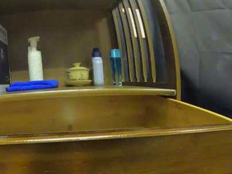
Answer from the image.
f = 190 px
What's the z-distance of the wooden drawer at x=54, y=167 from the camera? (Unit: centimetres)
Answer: roughly 11.3 cm
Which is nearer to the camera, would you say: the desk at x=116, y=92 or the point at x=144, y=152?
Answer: the point at x=144, y=152
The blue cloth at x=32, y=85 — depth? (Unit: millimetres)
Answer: roughly 492 mm
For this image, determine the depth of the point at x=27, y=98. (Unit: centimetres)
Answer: roughly 30.4 cm
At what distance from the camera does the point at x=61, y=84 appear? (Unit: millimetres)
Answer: roughly 665 mm
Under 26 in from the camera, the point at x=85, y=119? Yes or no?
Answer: yes
